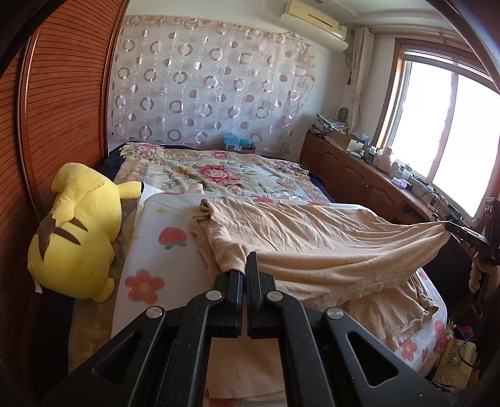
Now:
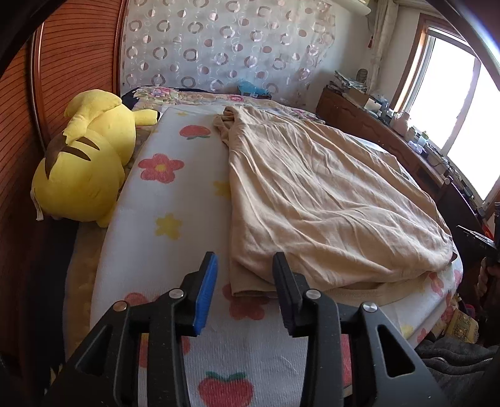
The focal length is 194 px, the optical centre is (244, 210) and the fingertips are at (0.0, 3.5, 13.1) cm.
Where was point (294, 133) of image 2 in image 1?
[267, 227]
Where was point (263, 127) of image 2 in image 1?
[237, 226]
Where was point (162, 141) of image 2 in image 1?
[143, 250]
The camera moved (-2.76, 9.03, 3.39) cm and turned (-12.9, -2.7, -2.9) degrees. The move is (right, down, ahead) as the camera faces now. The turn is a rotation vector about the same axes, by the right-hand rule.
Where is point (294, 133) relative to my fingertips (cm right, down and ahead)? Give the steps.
Same point in image 1: (267, 227)
Lens distortion: too large to triangulate
Estimated depth ≈ 29.0 cm
Right of the camera ≈ 8.1 cm
Down from the camera ≈ -12.6 cm
From the fingertips = (right, down, depth) − fingertips = (8.1, -12.6, 29.0) − (0.0, 3.5, 13.1) = (8.1, -16.1, 15.9) cm
If I closed now, would that point be between the fingertips? no
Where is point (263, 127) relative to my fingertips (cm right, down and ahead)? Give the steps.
Same point in image 1: (237, 226)
Lens distortion: too large to triangulate
Estimated depth ≈ 27.9 cm
Right of the camera ≈ 2.9 cm
Down from the camera ≈ -12.8 cm
From the fingertips = (right, down, depth) − fingertips = (2.9, -12.8, 27.9) − (0.0, 3.5, 13.1) = (2.9, -16.3, 14.8) cm
If I closed now, would that point be between the fingertips? no
